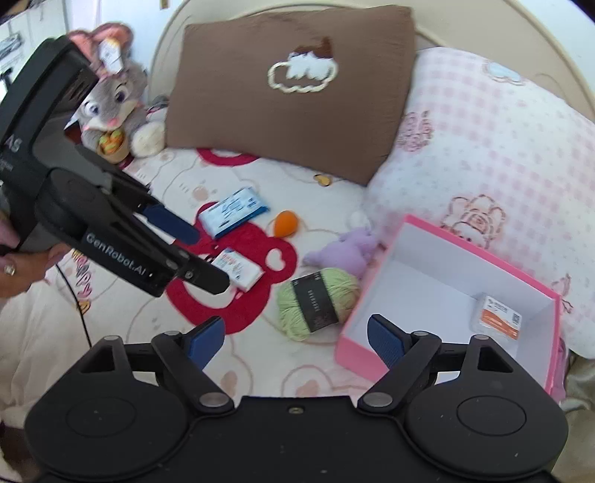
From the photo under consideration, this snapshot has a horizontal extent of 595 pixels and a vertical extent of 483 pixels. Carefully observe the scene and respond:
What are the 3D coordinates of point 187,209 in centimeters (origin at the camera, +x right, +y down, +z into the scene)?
(-22.5, -10.2, 54.9)

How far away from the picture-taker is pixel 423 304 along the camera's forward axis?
39.9 cm

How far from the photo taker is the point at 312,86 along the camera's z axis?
0.439m

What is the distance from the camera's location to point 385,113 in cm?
41.7

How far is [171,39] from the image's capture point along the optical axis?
0.703 meters

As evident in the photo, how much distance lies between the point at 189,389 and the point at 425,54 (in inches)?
21.07

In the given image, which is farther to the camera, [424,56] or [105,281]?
[105,281]

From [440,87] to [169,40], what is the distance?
0.956 meters

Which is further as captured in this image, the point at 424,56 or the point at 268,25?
the point at 268,25

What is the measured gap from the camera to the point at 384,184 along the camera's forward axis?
43.2 cm

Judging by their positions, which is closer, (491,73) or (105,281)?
(491,73)

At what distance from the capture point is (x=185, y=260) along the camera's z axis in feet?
0.510

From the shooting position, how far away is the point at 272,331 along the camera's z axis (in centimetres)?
39.7

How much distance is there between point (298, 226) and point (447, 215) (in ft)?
0.858

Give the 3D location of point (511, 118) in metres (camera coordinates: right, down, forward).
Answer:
(0.334, -0.214, 0.286)

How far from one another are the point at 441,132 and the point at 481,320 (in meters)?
0.296

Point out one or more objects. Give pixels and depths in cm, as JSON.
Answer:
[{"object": "yarn ball", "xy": [316, 296], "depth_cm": 35.3}, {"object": "grey rabbit plush", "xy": [114, 104], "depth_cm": 49.6}]

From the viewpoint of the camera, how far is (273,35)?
0.447 meters
